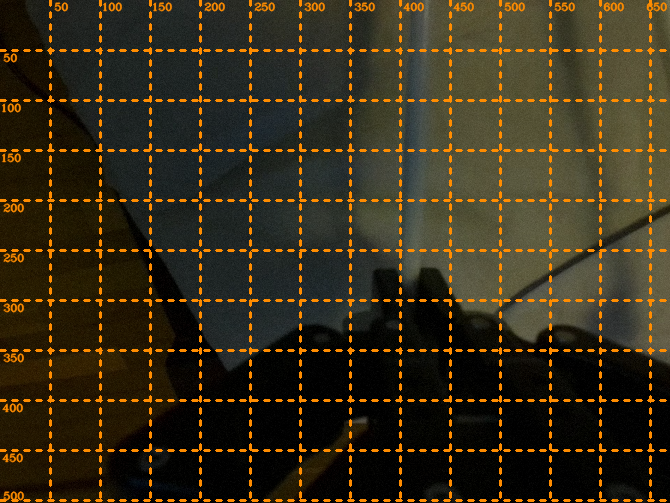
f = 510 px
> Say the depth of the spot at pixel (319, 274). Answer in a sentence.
It's about 23.3 centimetres away.
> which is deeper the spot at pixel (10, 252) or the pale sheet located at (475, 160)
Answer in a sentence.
The farther one is the spot at pixel (10, 252).
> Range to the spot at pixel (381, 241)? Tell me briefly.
Looks like 22.6 centimetres.
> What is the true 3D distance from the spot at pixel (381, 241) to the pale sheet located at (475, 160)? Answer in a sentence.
My estimate is 5.1 centimetres.
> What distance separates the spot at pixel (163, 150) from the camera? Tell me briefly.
Maybe 20.3 centimetres.
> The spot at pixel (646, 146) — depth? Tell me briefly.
Around 21.3 centimetres.
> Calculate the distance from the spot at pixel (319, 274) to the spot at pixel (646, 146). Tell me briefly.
roughly 14.4 centimetres
